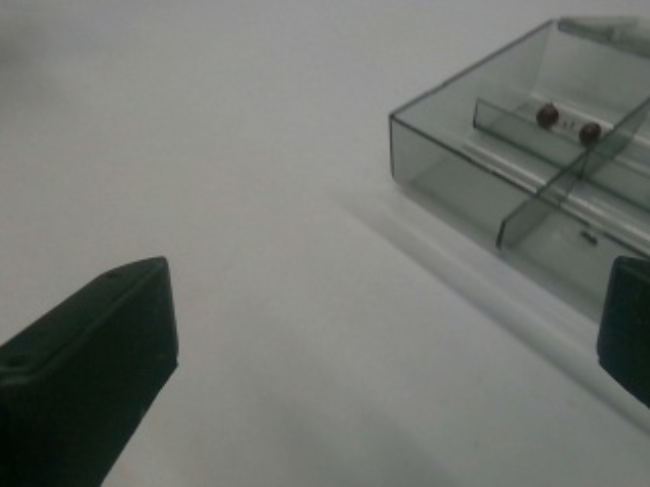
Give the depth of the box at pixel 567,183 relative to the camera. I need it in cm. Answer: 18.6
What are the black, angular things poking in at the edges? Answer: Gripper fingers
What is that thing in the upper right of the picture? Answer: It is a clear plastic tray split into compartments.
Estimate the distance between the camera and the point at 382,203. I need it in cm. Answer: 21.3
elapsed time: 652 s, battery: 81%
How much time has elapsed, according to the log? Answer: The log says 652 seconds have elapsed.
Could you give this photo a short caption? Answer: A see-through organizer rests on a plain white surface in front of a gripper.
